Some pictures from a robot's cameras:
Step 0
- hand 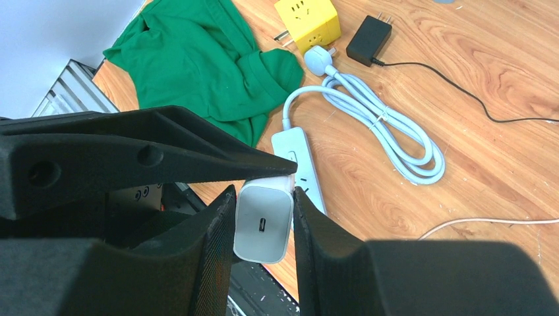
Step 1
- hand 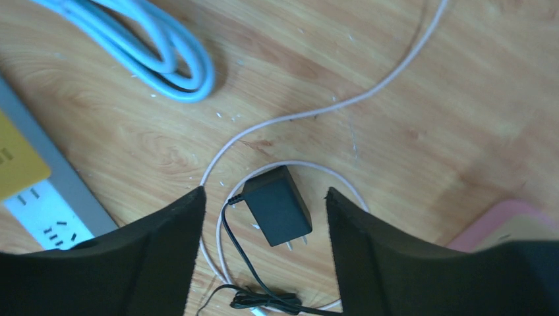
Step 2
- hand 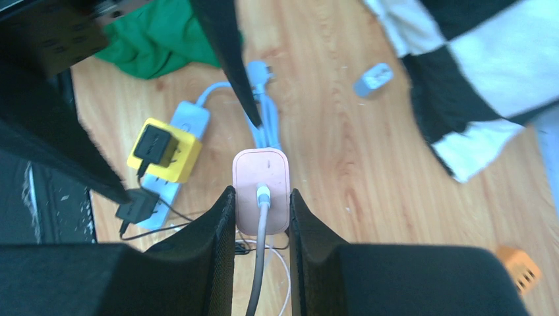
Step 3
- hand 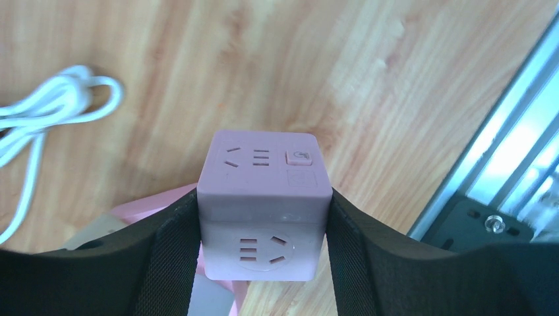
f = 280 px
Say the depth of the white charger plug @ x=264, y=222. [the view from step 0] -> 13.5 cm
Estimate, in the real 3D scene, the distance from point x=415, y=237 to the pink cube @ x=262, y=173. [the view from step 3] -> 18.8 cm
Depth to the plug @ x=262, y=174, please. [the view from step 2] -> 13.9 cm
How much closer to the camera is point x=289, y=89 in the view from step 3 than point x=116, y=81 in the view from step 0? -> 26.8 cm
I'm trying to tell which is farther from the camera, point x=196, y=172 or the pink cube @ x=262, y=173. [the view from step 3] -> point x=196, y=172
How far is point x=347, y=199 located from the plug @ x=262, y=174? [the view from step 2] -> 31.3 cm
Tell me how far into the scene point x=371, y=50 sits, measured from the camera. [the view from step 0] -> 34.1 cm
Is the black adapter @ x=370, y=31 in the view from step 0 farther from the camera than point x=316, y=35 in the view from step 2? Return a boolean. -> false
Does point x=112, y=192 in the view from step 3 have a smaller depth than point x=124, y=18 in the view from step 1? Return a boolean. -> false
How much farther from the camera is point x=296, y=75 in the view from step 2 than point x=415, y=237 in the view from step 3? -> 18.5 cm
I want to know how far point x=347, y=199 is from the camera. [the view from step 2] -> 42.5 cm
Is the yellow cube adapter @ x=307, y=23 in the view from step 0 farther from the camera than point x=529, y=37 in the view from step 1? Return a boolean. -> true
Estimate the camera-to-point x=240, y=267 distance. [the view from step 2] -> 39.7 cm
